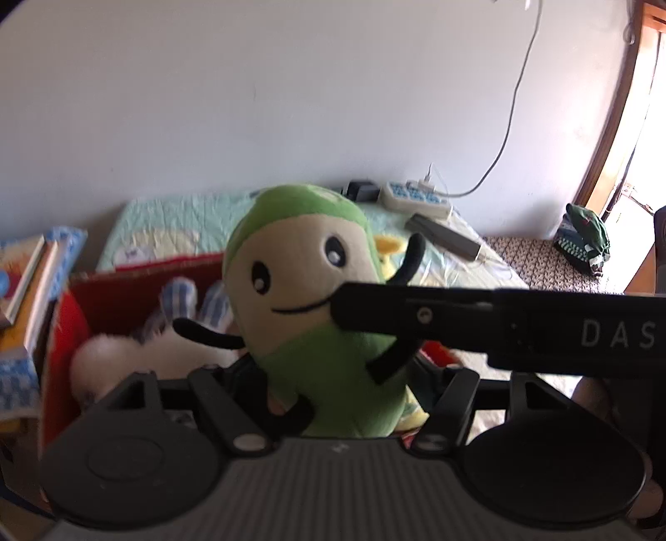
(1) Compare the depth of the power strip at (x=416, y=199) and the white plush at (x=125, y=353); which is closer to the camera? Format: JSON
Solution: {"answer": "white plush"}
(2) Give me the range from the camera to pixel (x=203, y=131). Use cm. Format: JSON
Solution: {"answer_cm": 51.7}
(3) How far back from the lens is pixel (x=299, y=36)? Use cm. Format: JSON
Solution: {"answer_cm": 45.8}
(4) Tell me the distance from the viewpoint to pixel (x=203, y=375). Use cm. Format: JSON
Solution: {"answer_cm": 9.0}
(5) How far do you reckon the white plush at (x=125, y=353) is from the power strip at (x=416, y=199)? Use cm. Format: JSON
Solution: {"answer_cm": 65.4}
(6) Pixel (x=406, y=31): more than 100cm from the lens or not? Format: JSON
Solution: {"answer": false}
